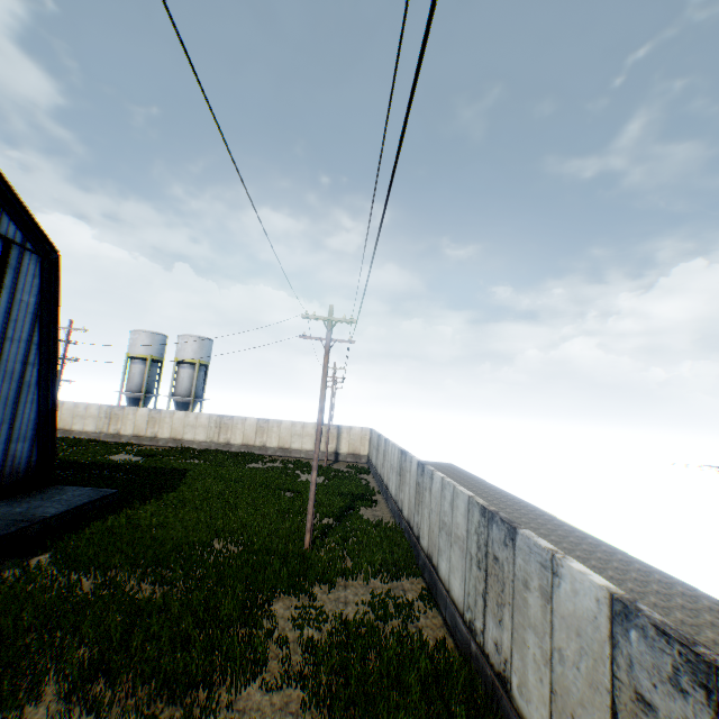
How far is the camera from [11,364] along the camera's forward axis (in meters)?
15.2

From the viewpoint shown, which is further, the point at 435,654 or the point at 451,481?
the point at 451,481

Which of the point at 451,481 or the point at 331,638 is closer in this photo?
the point at 331,638

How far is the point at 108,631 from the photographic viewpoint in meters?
8.23

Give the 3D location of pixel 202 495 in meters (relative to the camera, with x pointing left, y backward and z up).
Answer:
(8.44, -19.36, -7.35)

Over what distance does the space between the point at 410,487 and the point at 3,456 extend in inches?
688

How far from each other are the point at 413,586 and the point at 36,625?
33.3 feet

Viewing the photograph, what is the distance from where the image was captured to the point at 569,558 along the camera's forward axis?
5508 millimetres

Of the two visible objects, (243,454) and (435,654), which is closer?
(435,654)

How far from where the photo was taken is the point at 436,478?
12.4 m

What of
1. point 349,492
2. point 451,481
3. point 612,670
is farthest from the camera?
point 349,492

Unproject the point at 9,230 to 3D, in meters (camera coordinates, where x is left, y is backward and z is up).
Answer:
(14.14, -14.52, 5.20)

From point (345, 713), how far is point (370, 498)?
16.9m

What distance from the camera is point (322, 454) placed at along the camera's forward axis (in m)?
37.5

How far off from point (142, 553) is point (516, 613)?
11746 mm

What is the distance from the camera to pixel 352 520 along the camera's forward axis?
18.0 metres

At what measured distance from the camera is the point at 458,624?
29.8ft

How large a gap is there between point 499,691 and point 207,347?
44.6 meters

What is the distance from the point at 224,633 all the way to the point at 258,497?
12522mm

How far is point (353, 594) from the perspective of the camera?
1127cm

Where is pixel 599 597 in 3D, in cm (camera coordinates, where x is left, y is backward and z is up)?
(-311, -466, -308)

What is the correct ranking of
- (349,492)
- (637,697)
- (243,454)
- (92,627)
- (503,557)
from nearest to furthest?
(637,697) → (503,557) → (92,627) → (349,492) → (243,454)

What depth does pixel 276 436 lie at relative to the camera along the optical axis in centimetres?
3747
